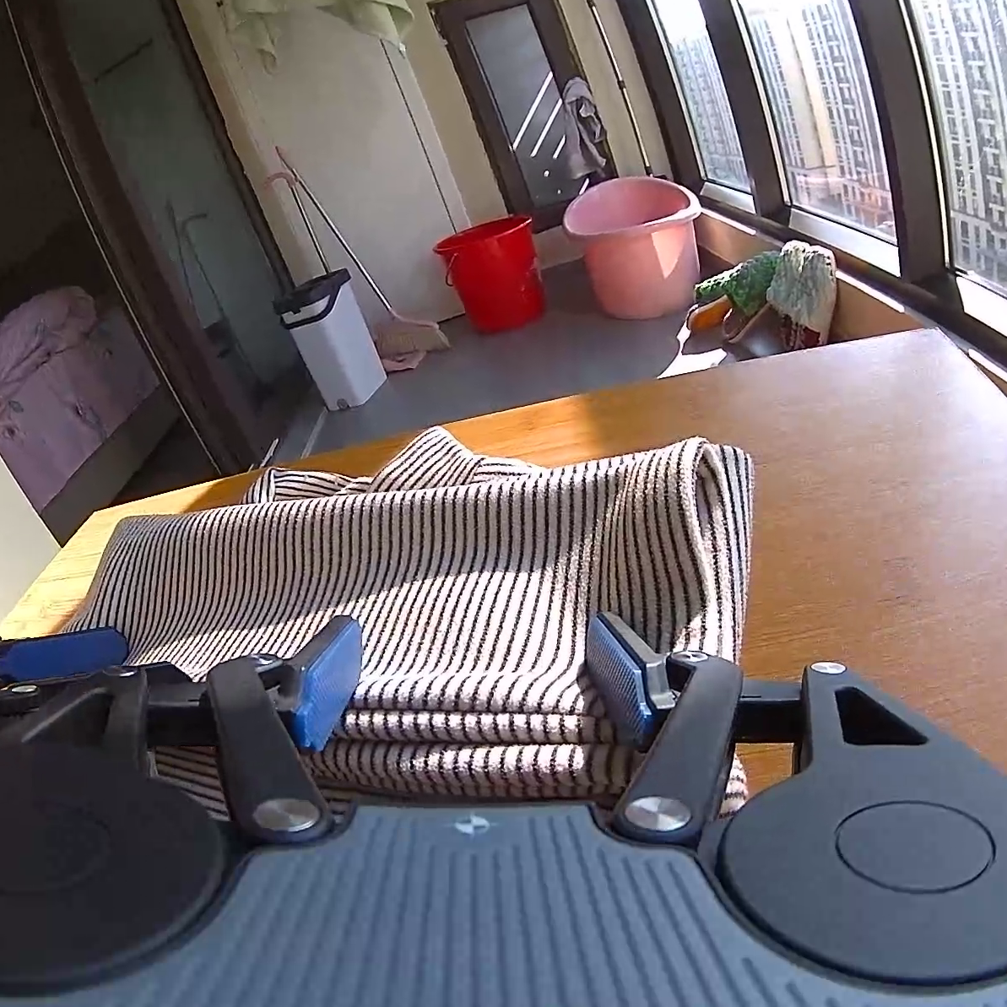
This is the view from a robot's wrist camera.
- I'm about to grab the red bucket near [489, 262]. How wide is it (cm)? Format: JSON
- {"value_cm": 28}
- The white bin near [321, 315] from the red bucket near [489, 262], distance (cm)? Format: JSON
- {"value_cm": 56}
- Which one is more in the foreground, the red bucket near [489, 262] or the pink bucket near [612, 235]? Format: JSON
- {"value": "pink bucket"}
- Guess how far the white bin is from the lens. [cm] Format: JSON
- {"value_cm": 174}
